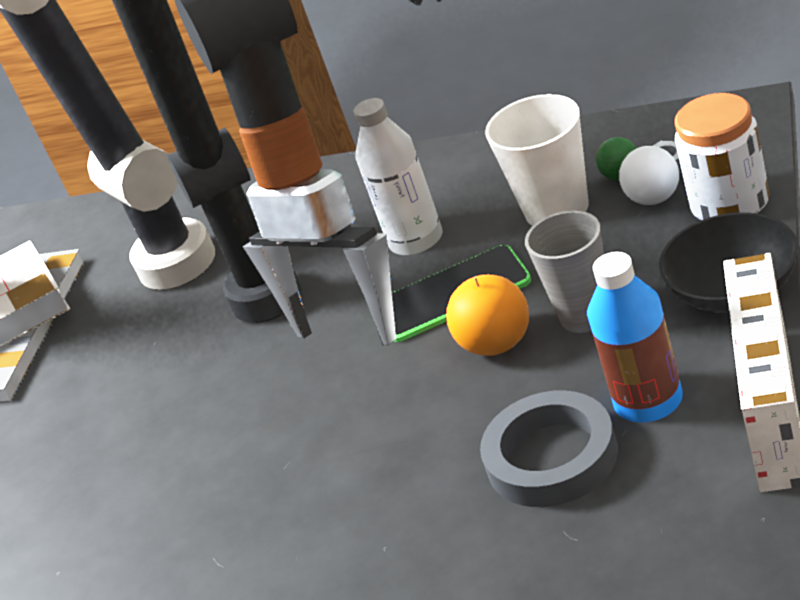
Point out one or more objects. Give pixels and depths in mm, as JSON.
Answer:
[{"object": "cup", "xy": [544, 165], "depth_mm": 1466}, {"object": "phone", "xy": [437, 288], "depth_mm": 1490}]

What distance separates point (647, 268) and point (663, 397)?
0.655ft

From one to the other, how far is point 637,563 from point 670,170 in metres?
0.450

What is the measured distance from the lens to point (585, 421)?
128.0cm

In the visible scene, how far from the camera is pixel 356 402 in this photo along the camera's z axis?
1407mm

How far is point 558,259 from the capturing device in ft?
4.358

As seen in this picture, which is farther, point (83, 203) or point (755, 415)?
point (83, 203)

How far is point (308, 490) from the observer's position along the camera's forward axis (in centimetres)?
133.5

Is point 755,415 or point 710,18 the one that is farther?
point 710,18

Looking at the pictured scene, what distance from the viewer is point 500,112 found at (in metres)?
1.516

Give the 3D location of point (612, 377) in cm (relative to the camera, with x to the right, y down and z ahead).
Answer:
(17.2, 6.3, 126.2)

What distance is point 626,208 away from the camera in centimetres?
151.4

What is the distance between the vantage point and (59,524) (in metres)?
1.396

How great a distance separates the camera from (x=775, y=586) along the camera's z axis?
1.112m

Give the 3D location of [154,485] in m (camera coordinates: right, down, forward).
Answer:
(-0.220, 0.167, 1.400)

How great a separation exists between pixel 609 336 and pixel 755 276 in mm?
128

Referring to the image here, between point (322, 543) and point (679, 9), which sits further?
point (679, 9)

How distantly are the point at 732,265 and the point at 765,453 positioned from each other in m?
0.175
